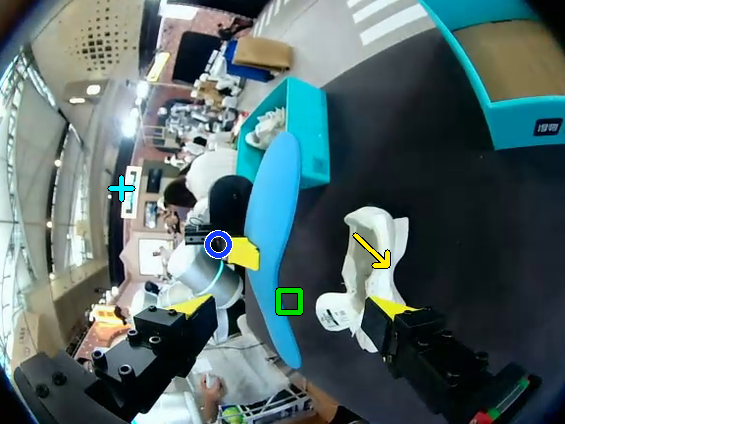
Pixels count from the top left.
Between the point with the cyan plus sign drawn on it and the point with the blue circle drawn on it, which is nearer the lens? the point with the blue circle drawn on it
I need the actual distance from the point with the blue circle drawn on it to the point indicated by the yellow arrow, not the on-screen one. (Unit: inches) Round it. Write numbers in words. ten inches
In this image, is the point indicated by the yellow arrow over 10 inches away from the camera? yes
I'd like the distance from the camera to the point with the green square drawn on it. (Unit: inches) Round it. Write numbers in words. twenty-six inches
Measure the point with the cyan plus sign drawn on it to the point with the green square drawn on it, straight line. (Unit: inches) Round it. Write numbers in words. two hundred seventy-one inches
